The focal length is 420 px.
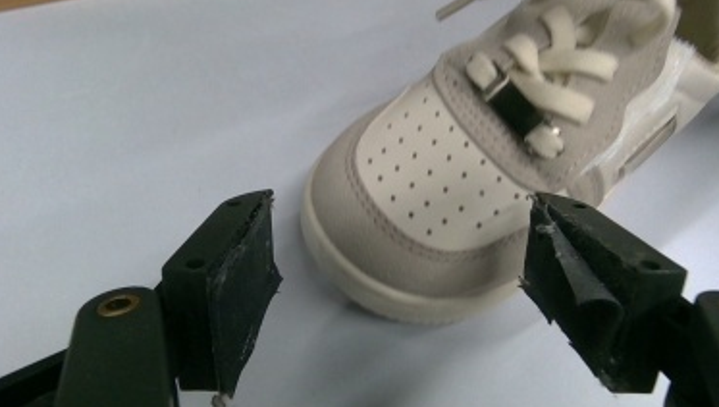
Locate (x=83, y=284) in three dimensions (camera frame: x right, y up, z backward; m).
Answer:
(-0.081, -0.024, -0.124)

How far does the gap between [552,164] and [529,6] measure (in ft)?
0.161

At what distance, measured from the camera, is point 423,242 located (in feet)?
0.380

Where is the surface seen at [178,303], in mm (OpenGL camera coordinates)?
(-28, -16, -66)

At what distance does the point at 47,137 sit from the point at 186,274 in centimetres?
12.3

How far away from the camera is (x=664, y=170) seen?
0.590 feet

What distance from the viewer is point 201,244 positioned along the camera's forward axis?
74mm

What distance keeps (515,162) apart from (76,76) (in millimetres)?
167

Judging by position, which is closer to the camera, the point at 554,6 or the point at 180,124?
the point at 554,6

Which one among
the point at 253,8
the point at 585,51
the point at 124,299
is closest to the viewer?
the point at 124,299

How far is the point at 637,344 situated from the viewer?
0.066m

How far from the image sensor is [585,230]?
3.02 inches

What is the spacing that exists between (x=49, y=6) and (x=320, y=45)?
0.390ft

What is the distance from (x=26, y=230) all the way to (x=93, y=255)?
23mm

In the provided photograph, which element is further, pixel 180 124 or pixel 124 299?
pixel 180 124

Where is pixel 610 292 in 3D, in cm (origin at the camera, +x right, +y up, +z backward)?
(4.2, -1.5, -6.9)

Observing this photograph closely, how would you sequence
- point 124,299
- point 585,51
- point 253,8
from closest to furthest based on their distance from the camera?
point 124,299 → point 585,51 → point 253,8

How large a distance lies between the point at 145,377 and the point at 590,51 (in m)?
0.123

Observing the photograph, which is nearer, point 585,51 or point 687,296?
point 585,51

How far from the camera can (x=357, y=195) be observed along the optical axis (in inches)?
4.75

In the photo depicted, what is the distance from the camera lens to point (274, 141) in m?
0.161

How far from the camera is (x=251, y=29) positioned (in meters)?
0.193

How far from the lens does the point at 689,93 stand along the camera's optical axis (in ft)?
0.398
